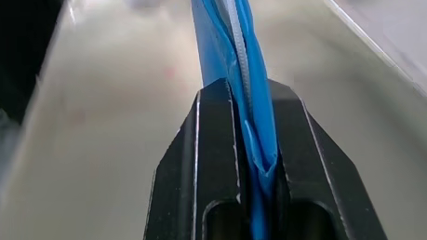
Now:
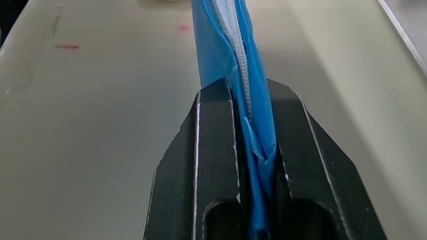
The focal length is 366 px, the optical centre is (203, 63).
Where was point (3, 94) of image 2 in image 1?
[31, 169]
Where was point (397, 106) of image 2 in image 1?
[361, 77]
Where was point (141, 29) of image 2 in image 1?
[135, 83]
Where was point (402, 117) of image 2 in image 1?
[366, 85]
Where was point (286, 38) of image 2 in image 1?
hidden
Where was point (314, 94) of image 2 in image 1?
hidden
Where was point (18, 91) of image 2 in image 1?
[42, 163]
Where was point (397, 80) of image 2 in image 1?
[357, 56]
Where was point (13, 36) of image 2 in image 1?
[30, 122]
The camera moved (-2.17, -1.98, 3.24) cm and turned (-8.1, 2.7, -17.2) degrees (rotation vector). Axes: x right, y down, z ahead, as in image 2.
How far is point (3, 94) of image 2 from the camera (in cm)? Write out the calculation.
Match in image 1: (31, 169)
Lens distortion: small
With the camera's turn undone = (31, 169) rotated by (8.1, -2.7, 17.2) degrees = (-3, 60)
Parallax in y = 60 − 94 = -34 px
Pixels from centre = 60 − 63 = -3 px
Depth = (focal length × move down − pixels from centre × move ahead) / parallax = (366 × (-1.98) − (-3) × 3.24) / (-34) = (-724.68 − (-9.72)) / (-34) = -714.96 / (-34) = 21.0 cm
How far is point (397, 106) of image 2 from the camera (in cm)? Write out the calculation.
Match in image 1: (361, 77)
Lens distortion: small
With the camera's turn undone = (361, 77) rotated by (8.1, -2.7, 17.2) degrees = (337, 69)
Parallax in x = 337 − 397 = -60 px
Pixels from centre = 337 − 203 = 134 px
Depth = (focal length × move right − pixels from centre × move ahead) / parallax = (366 × (-2.17) − 134 × 3.24) / (-60) = (-794.22 − 434.16) / (-60) = -1228.38 / (-60) = 20.5 cm
